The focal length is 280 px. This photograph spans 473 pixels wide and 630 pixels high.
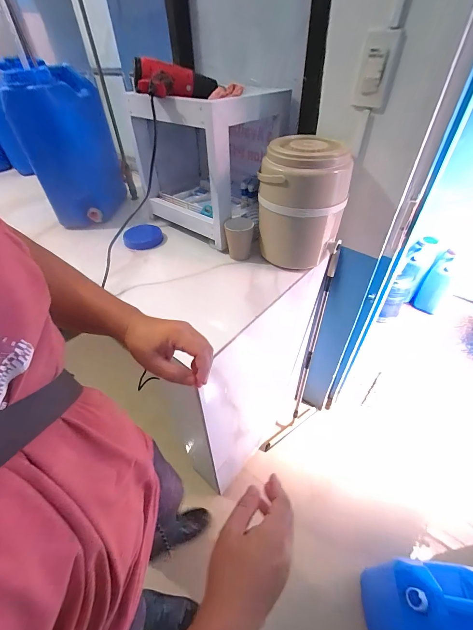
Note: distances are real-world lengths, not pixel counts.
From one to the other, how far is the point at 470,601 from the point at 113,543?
86.3 centimetres

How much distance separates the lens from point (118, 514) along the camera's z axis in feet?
0.997

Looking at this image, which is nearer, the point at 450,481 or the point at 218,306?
the point at 218,306

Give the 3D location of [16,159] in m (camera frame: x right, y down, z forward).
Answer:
(-1.048, -0.742, 1.336)

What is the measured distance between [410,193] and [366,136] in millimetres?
169

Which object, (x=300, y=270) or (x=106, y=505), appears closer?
(x=106, y=505)

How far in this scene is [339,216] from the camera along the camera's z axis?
677 millimetres

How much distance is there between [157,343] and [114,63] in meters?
1.267

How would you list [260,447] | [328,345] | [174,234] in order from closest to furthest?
[174,234]
[328,345]
[260,447]

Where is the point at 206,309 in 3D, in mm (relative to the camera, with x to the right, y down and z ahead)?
(-74, -14, 691)

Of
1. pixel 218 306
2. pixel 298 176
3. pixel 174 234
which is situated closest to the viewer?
pixel 298 176

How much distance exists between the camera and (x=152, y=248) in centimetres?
86.5

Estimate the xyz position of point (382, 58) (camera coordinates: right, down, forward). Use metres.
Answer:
(0.294, -0.518, 0.565)

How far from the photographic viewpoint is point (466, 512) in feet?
4.907

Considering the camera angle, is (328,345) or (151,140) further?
(328,345)

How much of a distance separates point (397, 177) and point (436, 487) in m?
1.683

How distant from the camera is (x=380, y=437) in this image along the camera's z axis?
1518 mm

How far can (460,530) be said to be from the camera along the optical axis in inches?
56.65

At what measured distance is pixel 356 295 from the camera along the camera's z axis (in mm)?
907

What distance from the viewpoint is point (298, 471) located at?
125.1 cm

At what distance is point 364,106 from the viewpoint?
25.30 inches

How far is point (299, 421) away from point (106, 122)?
1.468 metres
